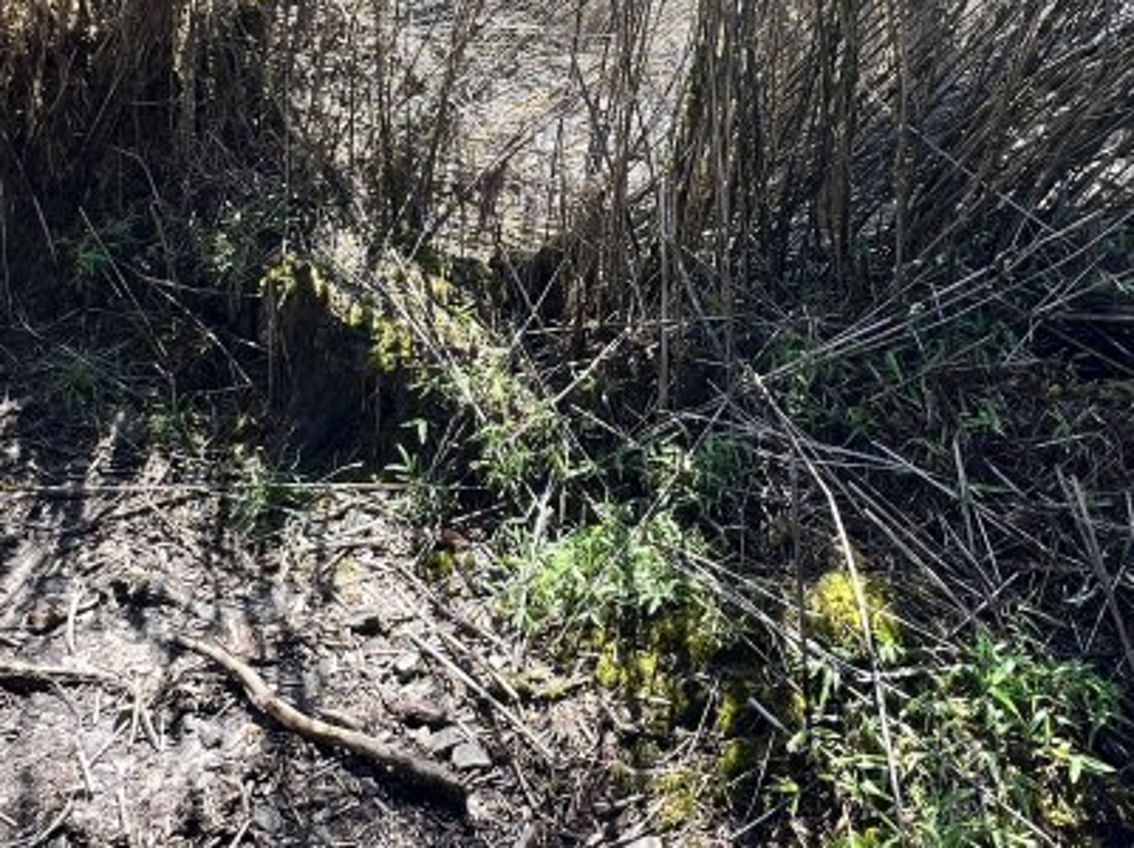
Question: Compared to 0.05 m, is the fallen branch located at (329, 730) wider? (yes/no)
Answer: No.

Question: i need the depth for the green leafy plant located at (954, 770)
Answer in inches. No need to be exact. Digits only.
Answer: 48

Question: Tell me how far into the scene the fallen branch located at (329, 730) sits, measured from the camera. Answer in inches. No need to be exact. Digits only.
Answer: 54

